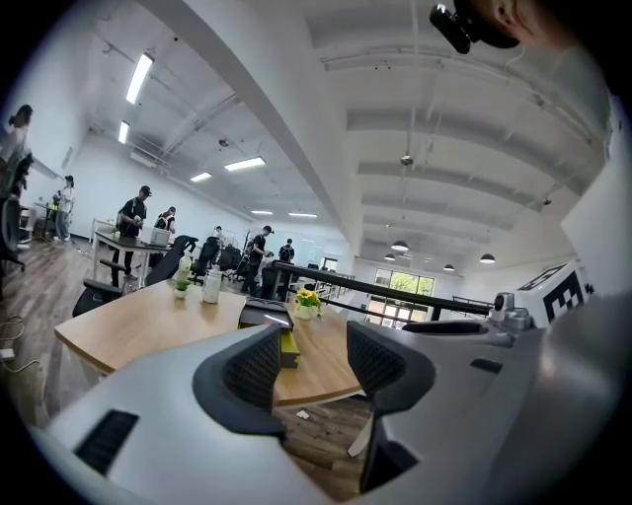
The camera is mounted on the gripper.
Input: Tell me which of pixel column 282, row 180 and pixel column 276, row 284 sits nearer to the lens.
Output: pixel column 276, row 284
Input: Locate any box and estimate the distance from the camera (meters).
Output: column 264, row 312, 0.61m
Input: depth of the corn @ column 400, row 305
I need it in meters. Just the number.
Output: can't see any corn
